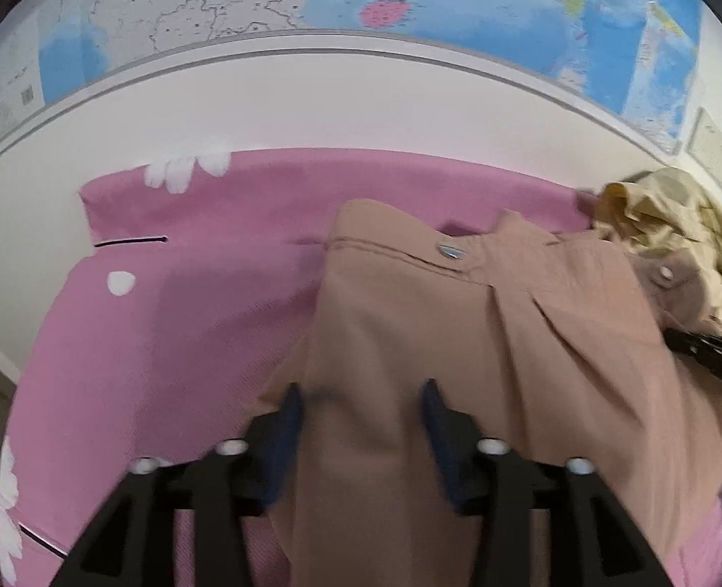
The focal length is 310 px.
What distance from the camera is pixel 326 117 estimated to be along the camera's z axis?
0.23 meters

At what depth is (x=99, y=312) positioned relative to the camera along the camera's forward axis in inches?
6.53

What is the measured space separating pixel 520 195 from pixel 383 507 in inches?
11.68

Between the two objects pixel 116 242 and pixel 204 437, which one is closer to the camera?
pixel 204 437

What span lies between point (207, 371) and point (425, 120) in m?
0.25

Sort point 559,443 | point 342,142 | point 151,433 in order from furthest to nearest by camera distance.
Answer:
point 342,142 > point 151,433 > point 559,443

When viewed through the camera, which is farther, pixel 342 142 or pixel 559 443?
pixel 342 142

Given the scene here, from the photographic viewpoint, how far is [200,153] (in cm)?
23.4

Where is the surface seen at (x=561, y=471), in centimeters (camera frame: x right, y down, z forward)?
(5.6, 4.8, 6.2)

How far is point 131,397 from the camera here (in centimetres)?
13.2

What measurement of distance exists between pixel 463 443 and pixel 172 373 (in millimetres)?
152

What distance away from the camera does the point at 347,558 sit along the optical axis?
70 mm

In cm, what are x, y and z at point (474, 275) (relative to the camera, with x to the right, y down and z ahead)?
(6.2, -1.0, 16.1)

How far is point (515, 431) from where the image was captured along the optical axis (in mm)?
107

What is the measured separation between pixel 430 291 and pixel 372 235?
4.0 cm

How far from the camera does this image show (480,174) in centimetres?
26.2

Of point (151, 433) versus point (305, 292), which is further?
point (305, 292)

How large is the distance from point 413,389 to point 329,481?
0.05m

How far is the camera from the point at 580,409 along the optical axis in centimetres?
10.3

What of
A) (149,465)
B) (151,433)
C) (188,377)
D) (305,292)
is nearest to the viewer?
(149,465)

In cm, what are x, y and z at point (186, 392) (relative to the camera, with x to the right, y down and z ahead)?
(-9.4, 5.2, 14.1)

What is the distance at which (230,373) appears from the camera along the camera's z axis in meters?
0.15

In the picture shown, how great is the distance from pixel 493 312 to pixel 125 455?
0.21 meters
